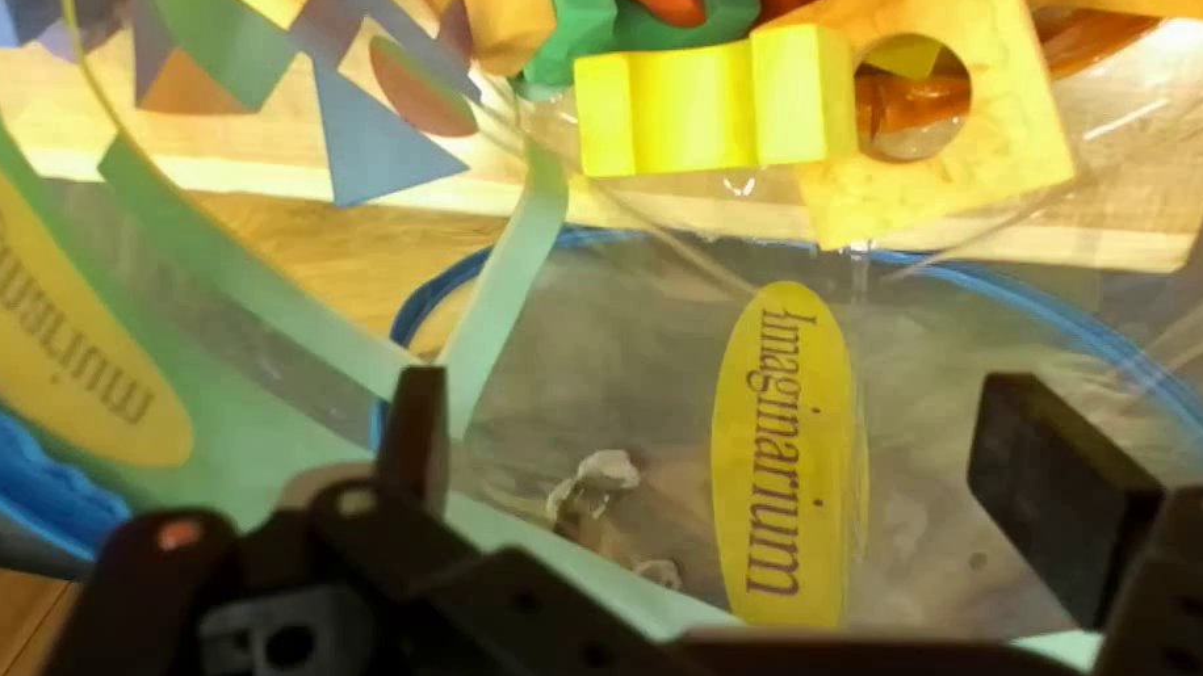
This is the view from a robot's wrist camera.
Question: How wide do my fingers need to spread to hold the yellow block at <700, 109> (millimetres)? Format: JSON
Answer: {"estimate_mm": 36}

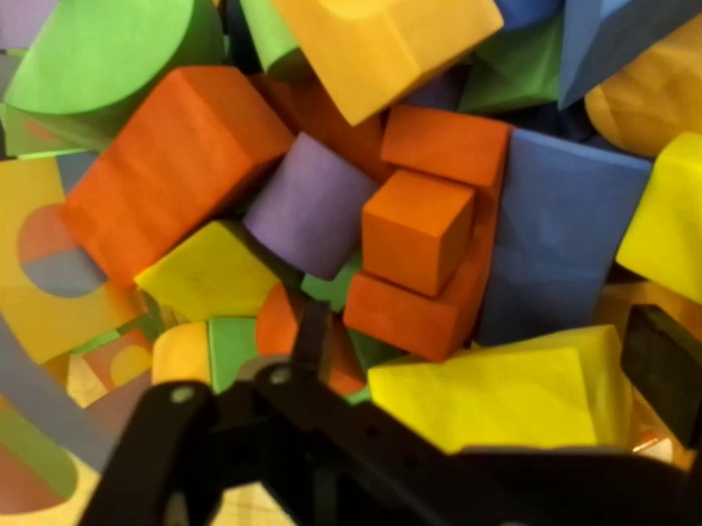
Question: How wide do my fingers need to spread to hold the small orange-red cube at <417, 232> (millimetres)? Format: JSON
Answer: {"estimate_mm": 33}

